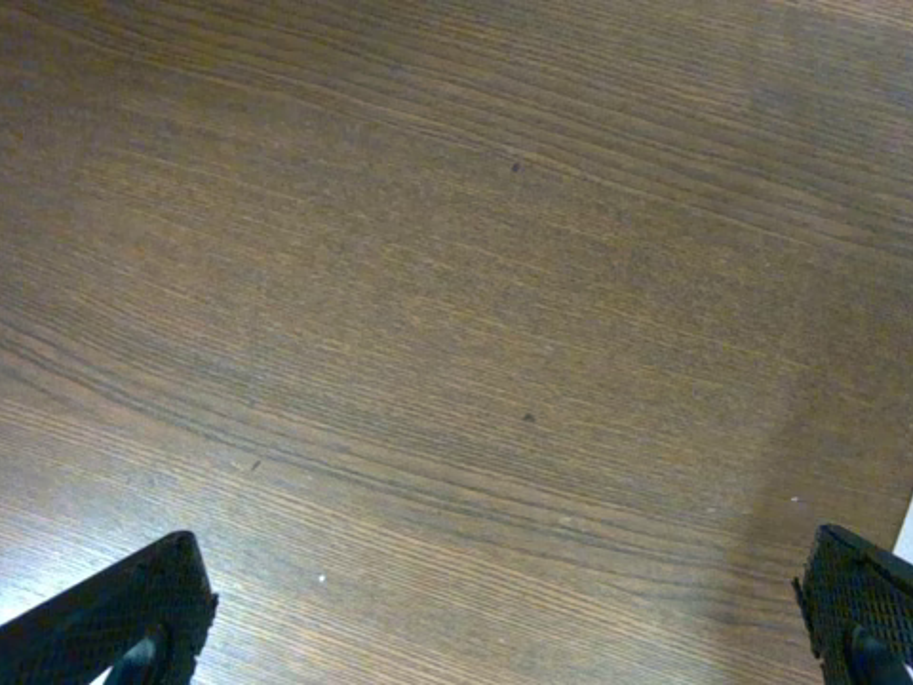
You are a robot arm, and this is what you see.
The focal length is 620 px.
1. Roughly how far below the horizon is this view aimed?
about 80 degrees
